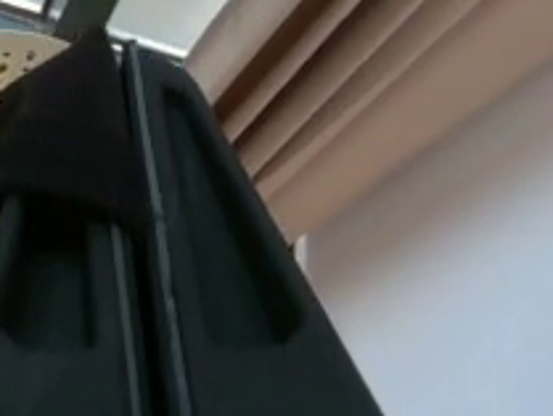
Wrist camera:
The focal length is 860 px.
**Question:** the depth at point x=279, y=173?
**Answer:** ~1185 millimetres

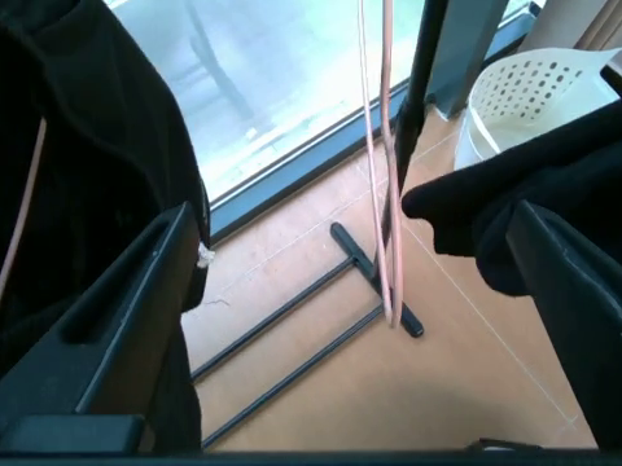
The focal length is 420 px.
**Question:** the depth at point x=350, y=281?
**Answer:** ~1210 millimetres

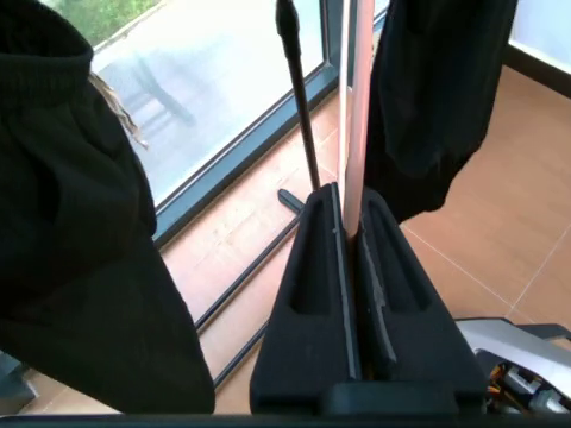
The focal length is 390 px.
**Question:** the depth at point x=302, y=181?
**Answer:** ~1393 millimetres

